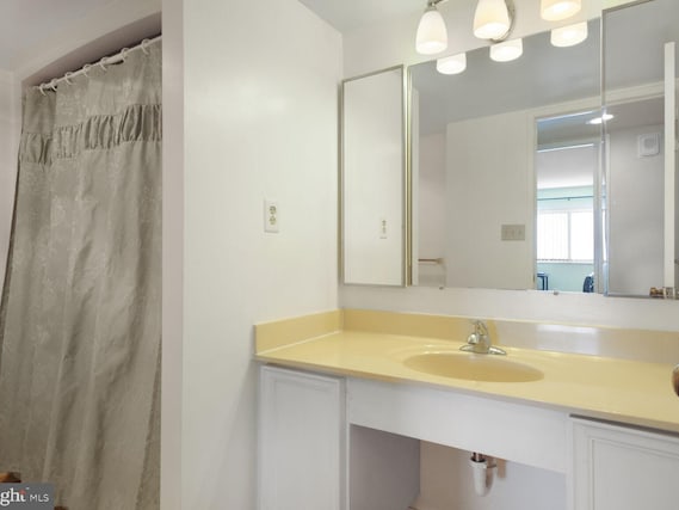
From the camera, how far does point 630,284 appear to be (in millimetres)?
1220

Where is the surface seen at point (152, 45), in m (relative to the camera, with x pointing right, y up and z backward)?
(-0.70, 0.78, -1.47)

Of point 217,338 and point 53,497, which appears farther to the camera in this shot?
point 53,497

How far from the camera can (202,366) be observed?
121cm

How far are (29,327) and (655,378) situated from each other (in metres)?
2.62

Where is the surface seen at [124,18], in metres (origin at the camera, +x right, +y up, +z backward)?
(-0.84, 0.93, -1.54)

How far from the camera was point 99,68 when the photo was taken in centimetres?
164

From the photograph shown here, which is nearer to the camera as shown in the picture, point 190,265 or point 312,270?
point 190,265

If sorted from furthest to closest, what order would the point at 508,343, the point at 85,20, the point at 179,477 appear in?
the point at 85,20 → the point at 508,343 → the point at 179,477

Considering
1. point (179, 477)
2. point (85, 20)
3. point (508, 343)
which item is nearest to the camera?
point (179, 477)

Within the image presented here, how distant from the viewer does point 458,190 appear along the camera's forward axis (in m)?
1.55

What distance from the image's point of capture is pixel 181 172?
1.15 meters

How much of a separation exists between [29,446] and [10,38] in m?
1.93

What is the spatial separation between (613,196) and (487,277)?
50cm

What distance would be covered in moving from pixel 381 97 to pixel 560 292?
109 centimetres

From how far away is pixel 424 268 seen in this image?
163cm

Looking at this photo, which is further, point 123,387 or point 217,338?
point 123,387

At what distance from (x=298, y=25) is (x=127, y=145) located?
0.84 metres

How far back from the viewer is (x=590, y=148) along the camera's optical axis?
1297mm

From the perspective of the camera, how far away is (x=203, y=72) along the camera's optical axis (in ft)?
3.96

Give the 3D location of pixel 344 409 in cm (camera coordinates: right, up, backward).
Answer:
(2, -49, -122)

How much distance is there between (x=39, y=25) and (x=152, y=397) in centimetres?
171

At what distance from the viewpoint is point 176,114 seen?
1.17m
